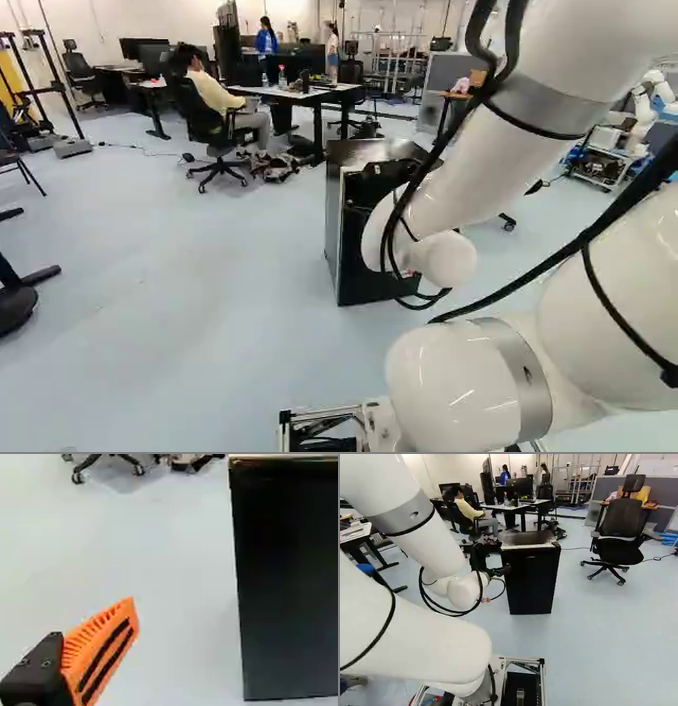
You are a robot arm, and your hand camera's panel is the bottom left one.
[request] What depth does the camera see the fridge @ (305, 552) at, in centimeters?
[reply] 47.1 cm
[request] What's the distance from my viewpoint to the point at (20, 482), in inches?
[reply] 87.7 in
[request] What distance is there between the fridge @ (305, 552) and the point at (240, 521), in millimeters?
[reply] 131 mm
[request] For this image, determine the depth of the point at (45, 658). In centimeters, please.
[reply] 15.0 cm
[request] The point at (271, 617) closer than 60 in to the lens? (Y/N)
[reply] Y
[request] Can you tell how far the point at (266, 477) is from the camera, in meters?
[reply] 0.390 m
